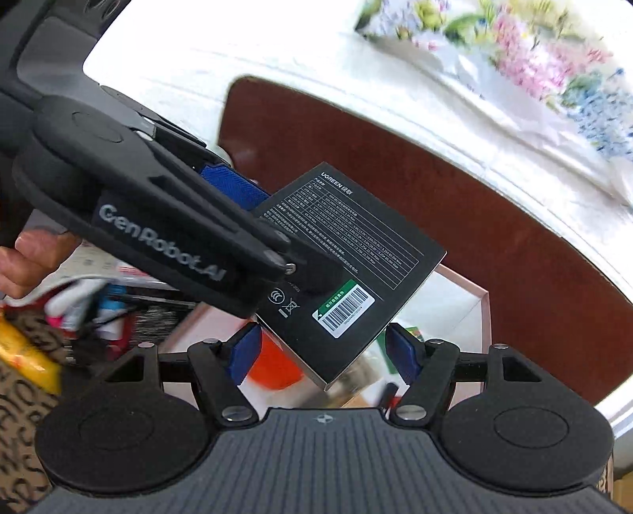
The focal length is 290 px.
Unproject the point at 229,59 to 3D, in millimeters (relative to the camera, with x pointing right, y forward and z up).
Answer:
(-144, 366, 304)

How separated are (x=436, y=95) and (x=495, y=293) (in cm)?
27.5

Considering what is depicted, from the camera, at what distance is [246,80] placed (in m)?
0.362

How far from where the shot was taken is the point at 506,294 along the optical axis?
13.78 inches

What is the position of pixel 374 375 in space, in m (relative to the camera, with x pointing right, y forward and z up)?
(0.064, 0.339, -0.149)

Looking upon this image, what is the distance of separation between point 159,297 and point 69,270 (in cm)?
11.0

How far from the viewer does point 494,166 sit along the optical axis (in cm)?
31.3

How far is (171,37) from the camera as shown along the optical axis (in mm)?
373

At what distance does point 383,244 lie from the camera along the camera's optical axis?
144mm

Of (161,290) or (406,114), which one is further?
(406,114)

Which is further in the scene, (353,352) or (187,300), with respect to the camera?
(187,300)

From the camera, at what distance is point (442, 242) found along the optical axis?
36.0cm

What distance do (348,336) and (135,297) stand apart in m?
0.236

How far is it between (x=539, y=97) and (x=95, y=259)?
512mm

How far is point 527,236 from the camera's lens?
306mm

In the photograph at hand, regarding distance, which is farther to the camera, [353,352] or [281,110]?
[281,110]

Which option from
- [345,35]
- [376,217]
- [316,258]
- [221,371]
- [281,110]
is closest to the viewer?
[221,371]

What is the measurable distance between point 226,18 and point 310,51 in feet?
0.547

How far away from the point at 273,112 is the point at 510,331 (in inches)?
18.62

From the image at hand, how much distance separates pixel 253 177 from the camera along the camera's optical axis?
43.2cm

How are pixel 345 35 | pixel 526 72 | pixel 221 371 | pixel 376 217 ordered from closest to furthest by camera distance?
pixel 221 371, pixel 376 217, pixel 526 72, pixel 345 35

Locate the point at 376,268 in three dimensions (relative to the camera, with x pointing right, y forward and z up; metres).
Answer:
(0.026, 0.137, -0.006)

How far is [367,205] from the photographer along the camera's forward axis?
15.7cm
